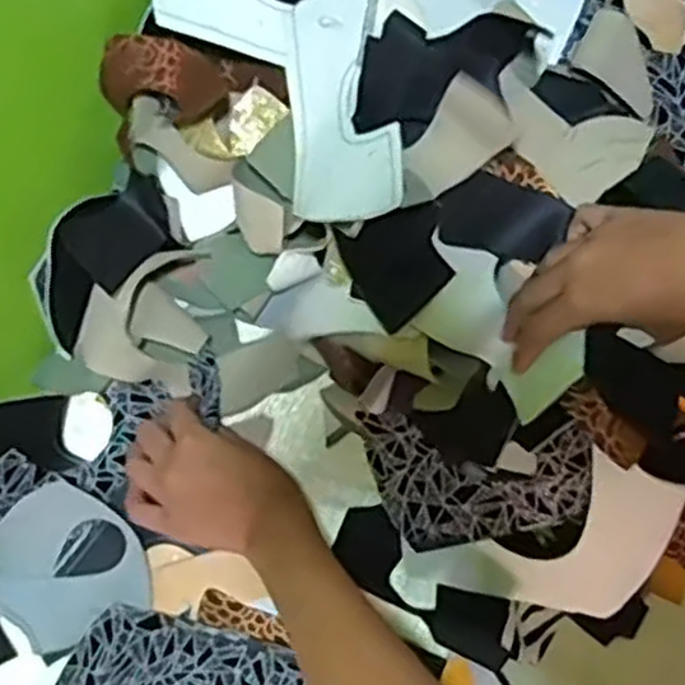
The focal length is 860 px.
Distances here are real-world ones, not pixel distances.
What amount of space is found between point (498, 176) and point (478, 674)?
0.330 meters

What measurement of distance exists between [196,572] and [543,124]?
1.258ft

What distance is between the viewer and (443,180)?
535mm

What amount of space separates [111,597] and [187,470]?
0.125 meters

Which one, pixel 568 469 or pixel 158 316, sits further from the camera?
pixel 158 316

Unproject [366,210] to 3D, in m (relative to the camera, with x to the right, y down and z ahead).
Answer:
(0.015, -0.078, 0.511)

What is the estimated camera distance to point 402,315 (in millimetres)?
523

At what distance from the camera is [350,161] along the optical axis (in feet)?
1.753

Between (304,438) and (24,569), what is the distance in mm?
207

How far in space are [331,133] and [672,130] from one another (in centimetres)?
24.1

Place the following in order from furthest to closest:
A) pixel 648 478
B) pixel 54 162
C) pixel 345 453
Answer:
pixel 345 453 → pixel 54 162 → pixel 648 478

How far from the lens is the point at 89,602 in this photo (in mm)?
607

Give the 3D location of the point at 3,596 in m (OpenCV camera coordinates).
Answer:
(-0.227, 0.172, 0.605)

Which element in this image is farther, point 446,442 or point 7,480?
point 7,480

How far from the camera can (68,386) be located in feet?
2.081

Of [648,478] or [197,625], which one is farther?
[197,625]

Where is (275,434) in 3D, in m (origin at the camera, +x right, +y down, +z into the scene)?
(-0.048, 0.068, 0.636)

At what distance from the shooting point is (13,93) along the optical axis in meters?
0.505

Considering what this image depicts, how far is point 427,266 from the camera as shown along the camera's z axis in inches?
21.29

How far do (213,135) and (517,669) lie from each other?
0.410m

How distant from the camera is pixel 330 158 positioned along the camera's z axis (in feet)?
1.803

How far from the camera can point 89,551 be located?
2.029 feet

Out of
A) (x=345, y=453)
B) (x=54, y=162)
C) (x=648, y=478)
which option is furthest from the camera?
(x=345, y=453)
